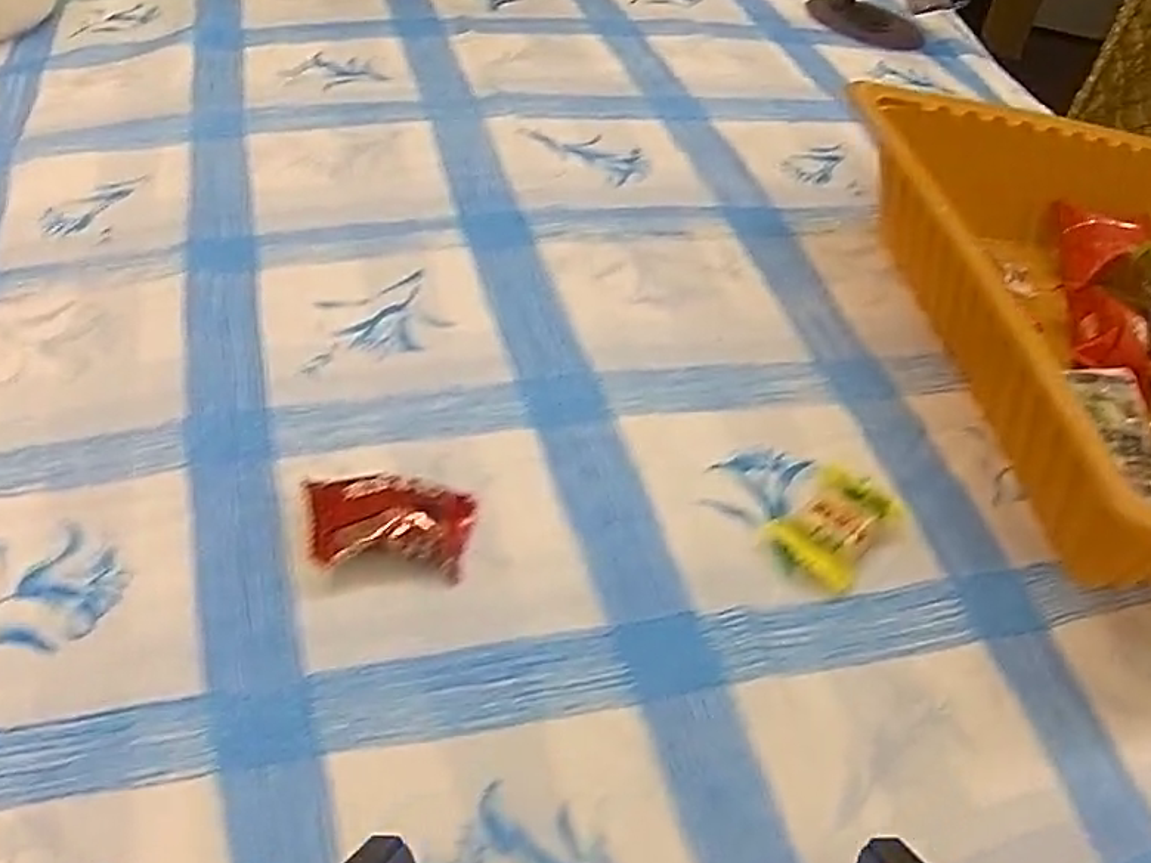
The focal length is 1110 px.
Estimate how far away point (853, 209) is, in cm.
51.1
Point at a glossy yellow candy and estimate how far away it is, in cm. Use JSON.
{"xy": [831, 526], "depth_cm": 35.5}
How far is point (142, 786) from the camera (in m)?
0.270
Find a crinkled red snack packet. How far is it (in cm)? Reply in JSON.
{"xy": [389, 526], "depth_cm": 32.3}
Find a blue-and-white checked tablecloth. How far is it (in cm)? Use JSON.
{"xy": [77, 364], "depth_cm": 36.3}
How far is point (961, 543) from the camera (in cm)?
37.8
